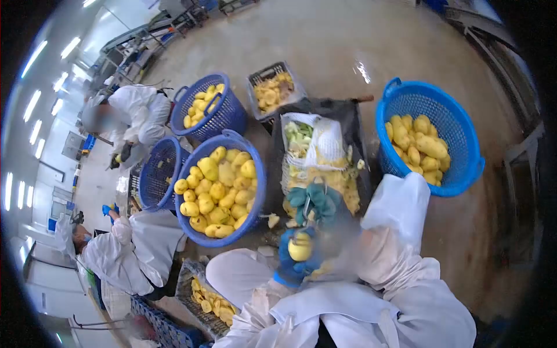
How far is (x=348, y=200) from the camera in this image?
0.677 m

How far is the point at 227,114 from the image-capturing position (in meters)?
0.888

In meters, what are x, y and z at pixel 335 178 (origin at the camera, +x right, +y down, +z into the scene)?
(0.226, 0.000, 0.678)

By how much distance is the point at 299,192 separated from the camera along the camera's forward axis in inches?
12.35

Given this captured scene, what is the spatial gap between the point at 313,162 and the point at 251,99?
552 mm

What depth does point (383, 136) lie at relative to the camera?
0.489 m

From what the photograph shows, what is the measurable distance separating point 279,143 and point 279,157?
2.29 inches

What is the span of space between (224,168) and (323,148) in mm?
426

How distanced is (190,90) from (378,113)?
3.594ft

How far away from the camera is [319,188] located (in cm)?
29.8

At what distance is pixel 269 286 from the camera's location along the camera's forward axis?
350 mm

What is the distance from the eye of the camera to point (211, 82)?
3.242 feet

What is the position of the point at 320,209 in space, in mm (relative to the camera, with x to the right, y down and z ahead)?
(69, 51, 287)

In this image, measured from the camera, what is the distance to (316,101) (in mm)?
679

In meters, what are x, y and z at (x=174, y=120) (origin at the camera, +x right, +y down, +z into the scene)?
(-0.646, -0.356, 0.939)

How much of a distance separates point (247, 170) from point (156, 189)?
0.807 metres

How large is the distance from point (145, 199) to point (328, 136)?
1196mm

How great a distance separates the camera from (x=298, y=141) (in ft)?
2.379
